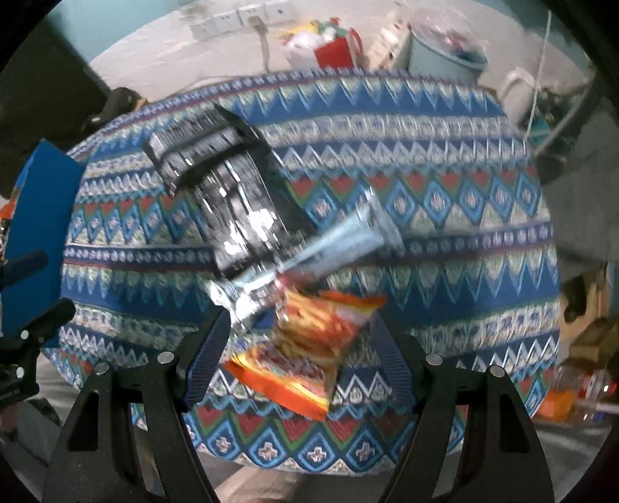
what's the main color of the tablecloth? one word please blue
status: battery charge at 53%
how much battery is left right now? the battery is at 53%.
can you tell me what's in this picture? a few shiny snack-style packets lie on a patterned cloth, with a black gripper reaching in from the bottom.
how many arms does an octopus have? an octopus has eight arms.
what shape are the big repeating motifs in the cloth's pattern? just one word diamond
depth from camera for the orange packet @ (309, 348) 13.6 cm
